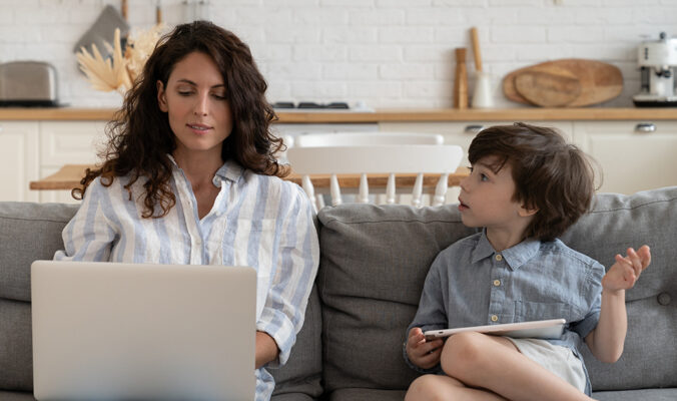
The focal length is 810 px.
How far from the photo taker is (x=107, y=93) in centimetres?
445

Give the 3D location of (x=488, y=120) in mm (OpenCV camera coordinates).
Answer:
(738, -392, 3973)

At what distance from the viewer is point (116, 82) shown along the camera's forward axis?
9.36 ft

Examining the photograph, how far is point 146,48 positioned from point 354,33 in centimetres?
191

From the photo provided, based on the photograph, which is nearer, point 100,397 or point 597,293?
point 100,397

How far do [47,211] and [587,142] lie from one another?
2.90 m

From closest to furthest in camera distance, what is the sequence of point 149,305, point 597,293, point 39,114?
1. point 149,305
2. point 597,293
3. point 39,114

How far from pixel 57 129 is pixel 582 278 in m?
3.03

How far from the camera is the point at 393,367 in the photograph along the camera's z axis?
176 cm

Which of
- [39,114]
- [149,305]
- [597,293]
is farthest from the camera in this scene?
[39,114]

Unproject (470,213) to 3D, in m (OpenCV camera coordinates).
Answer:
(0.28, 0.03, 1.69)

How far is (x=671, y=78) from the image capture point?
4.27m

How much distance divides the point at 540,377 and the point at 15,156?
3.22 m

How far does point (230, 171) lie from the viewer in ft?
5.81

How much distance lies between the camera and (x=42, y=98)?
425 cm

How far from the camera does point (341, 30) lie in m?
4.49

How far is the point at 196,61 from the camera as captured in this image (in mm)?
1711

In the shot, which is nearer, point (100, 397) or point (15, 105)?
point (100, 397)

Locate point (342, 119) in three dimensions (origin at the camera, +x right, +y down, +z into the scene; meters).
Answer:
(0.02, -0.39, 3.93)

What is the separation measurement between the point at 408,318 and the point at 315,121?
2243 millimetres

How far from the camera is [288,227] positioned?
1739 millimetres

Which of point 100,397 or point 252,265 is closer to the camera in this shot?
point 100,397

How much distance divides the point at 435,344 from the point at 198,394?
545mm
